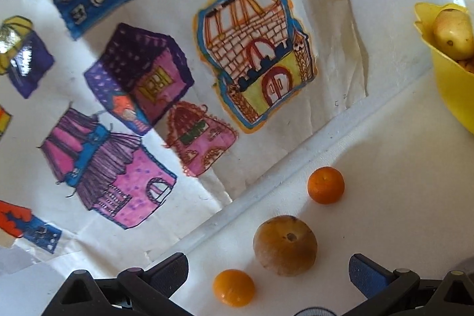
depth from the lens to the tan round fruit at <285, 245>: 7 in.
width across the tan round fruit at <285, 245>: 2 in.
